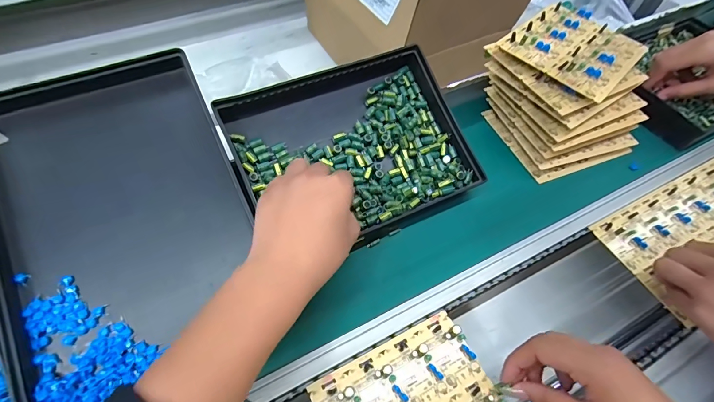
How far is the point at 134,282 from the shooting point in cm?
29.1

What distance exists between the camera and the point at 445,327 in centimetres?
31.8

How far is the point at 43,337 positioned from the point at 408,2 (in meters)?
0.54

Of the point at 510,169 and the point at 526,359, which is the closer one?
the point at 526,359

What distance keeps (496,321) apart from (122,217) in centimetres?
41.6

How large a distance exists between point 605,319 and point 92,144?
0.60 metres

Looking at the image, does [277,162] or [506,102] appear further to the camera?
[506,102]

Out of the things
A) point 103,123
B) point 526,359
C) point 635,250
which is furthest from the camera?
point 635,250

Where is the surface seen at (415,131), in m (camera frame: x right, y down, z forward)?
(0.062, -0.073, 0.375)

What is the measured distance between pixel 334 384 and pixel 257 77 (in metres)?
0.41

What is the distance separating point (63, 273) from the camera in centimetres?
28.5

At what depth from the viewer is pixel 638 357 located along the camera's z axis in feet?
1.12

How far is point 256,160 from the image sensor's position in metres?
0.34

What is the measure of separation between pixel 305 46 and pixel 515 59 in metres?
0.46

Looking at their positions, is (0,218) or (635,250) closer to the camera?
(0,218)

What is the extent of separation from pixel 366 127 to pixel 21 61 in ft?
2.34

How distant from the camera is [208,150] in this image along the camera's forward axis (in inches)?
13.54

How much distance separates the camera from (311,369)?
293 mm

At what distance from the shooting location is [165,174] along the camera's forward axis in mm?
327

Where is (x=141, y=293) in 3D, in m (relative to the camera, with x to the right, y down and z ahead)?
(-0.179, 0.077, 0.289)

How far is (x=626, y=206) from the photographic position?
1.330 feet

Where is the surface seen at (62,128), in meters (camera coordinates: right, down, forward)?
(-0.273, -0.068, 0.323)

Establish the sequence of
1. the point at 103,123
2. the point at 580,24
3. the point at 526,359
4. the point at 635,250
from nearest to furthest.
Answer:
the point at 526,359 < the point at 103,123 < the point at 635,250 < the point at 580,24
